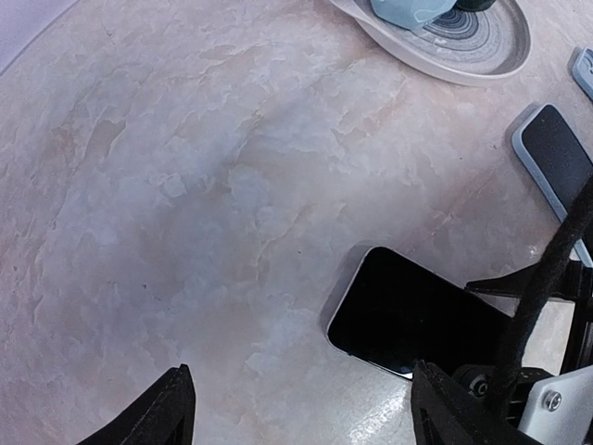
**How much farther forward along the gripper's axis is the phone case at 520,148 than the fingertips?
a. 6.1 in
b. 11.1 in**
a

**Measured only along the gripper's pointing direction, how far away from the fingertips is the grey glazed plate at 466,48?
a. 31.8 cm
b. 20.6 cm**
b

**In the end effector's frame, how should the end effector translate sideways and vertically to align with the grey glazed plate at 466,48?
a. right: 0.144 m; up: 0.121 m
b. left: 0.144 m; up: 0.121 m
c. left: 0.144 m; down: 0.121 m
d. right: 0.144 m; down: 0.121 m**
a

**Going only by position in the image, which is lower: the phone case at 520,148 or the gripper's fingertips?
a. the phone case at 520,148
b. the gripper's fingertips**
b

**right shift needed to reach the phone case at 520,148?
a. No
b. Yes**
b

